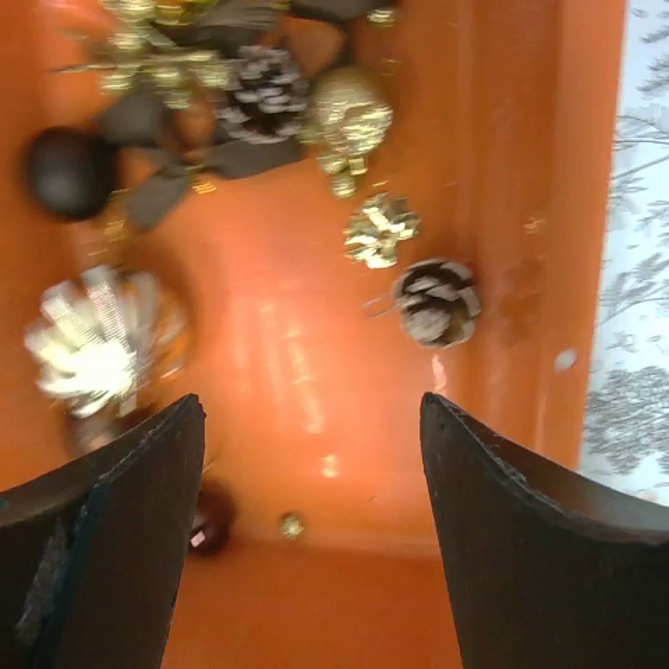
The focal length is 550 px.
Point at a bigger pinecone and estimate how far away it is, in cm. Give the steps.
Location: (268, 91)
Edge pixels: (250, 143), (281, 47)
Span in pixels = √((281 - 250)² + (143 - 47)²) = 101 px
Real span ≈ 4.2 cm
Depth = focal length · real span / span in pixels = 550 · 4.2 / 101 = 22.9 cm
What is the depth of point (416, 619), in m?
0.28
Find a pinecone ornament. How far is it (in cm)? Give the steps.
Location: (435, 293)
Edge pixels: (426, 260), (449, 345)
Span in pixels = √((449 - 426)² + (345 - 260)²) = 88 px
Real span ≈ 4.0 cm
Depth = focal length · real span / span in pixels = 550 · 4.0 / 88 = 25.0 cm
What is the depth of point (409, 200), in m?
0.26
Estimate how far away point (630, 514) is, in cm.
6.8
